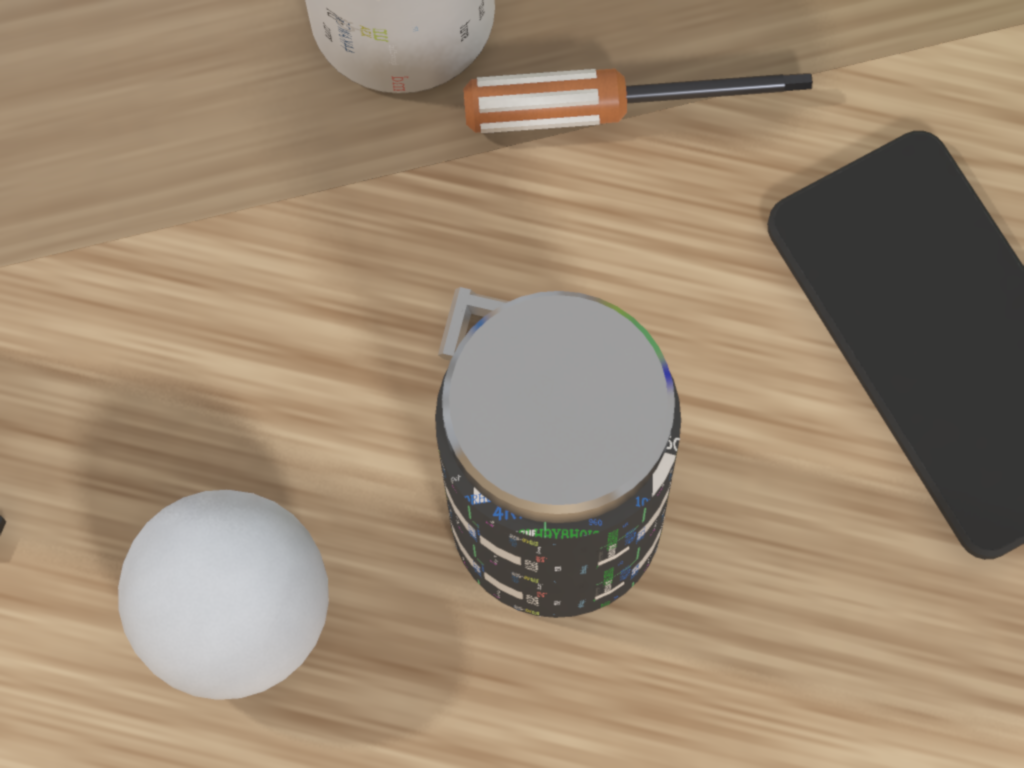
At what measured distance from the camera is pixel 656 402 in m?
0.683

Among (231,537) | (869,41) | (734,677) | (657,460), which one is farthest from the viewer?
(869,41)

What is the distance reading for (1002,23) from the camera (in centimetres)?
86.8

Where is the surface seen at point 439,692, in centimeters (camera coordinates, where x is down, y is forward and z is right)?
(10.1, 80.3, -2.4)

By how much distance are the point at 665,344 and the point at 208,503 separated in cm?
17.2

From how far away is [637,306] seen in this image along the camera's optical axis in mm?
840

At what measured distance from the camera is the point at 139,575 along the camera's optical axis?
75.7 cm

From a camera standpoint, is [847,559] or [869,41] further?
[869,41]

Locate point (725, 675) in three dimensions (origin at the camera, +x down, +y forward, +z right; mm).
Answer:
(96, 803, 70)

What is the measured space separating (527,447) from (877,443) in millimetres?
188

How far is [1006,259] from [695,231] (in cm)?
10.7

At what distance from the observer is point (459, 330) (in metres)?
0.832

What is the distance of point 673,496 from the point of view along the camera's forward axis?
0.821 m

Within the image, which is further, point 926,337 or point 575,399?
point 926,337

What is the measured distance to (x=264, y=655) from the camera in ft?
2.476

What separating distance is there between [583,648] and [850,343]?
0.138 meters

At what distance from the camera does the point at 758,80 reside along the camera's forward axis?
0.849 meters
